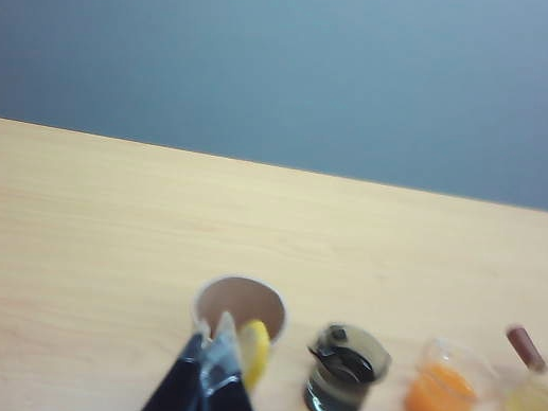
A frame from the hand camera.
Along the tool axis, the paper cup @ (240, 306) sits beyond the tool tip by 22.2 cm.
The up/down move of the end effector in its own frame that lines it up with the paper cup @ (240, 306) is 21.5 cm down.
